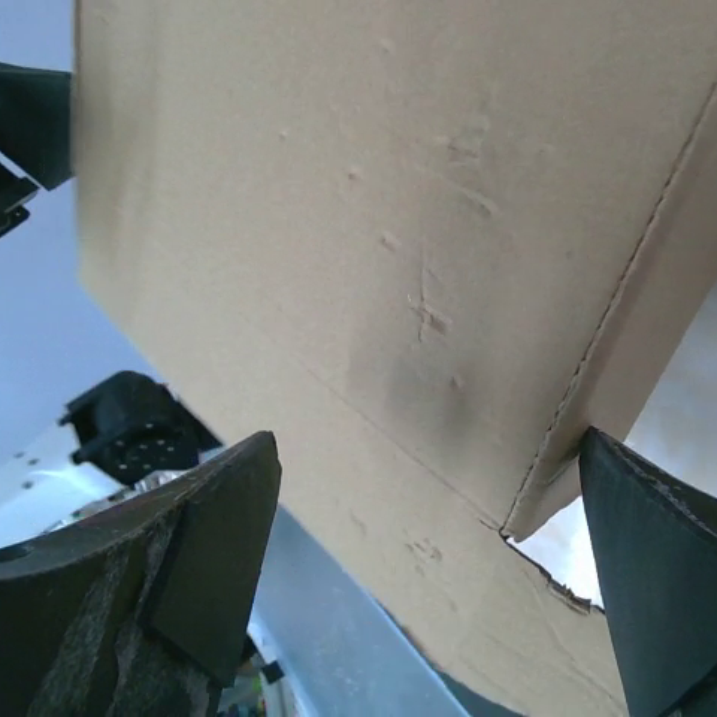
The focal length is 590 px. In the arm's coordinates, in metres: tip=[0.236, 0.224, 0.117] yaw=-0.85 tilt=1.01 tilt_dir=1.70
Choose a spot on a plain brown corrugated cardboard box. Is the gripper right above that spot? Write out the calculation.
Plain brown corrugated cardboard box: pixel (411, 238)
Spot straight below the gripper: (448, 435)
Offset right in the picture ~ -0.017 m
Offset up in the picture ~ 0.049 m
Picture right, in the arm's axes = (cos(yaw), sin(yaw)) = (cos(-0.85), sin(-0.85)) = (0.660, -0.751)
Picture up, in the arm's axes = (-sin(yaw), cos(yaw)) = (0.751, 0.660)
Move = offset right * picture right + offset up * picture up = -0.017 * (0.660, -0.751) + 0.049 * (0.751, 0.660) = (0.026, 0.045) m
New position = tip + move = (0.236, 0.224) + (0.026, 0.045) = (0.262, 0.269) m
Length of the move = sqrt(0.026**2 + 0.045**2) = 0.052 m
Lined up (within 0.02 m)? 0.052 >= 0.02, so no
